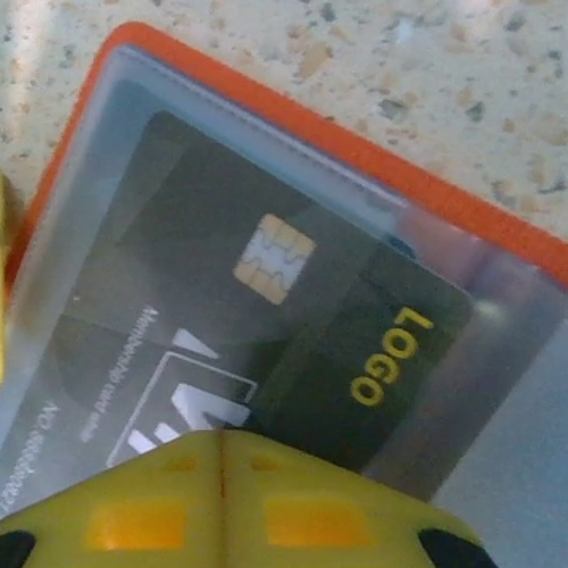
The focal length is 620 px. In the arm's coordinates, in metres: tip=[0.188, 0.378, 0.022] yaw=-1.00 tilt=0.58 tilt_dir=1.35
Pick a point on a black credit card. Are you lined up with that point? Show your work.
Black credit card: at (229, 302)
Going straight down, the gripper lands at: (246, 443)
Error right in the picture ≈ -0.002 m
Error up in the picture ≈ 0.023 m
Picture right, in the arm's axes = (cos(yaw), sin(yaw)) = (cos(-1.00), sin(-1.00)) = (0.540, -0.841)
Picture up, in the arm's axes = (-sin(yaw), cos(yaw)) = (0.841, 0.540)
Move = error right × picture right + error up × picture up = -0.002 × (0.540, -0.841) + 0.023 × (0.841, 0.540) = (0.018, 0.014) m
Goal = tip + move = (0.188, 0.378) + (0.018, 0.014) = (0.206, 0.392) m
Length of the move = √(0.018² + 0.014²) = 0.023 m
Lined up (within 0.02 m)? 0.023 ≥ 0.02, so no
